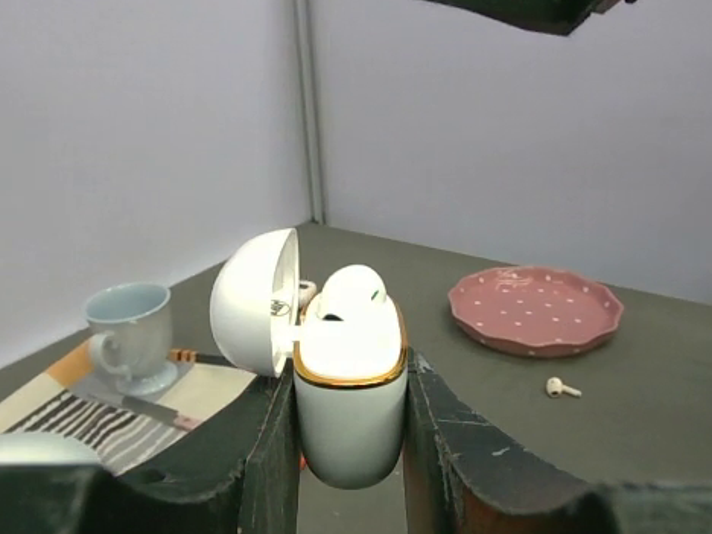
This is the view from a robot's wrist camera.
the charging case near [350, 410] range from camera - 10.8 centimetres
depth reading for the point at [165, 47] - 80.5 centimetres
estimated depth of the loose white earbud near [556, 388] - 56.9 centimetres
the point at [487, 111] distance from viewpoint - 86.4 centimetres
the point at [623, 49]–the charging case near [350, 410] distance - 76.6 centimetres
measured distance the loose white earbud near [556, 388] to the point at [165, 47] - 65.4 centimetres
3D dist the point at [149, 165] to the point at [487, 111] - 48.3 centimetres
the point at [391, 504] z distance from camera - 45.8 centimetres
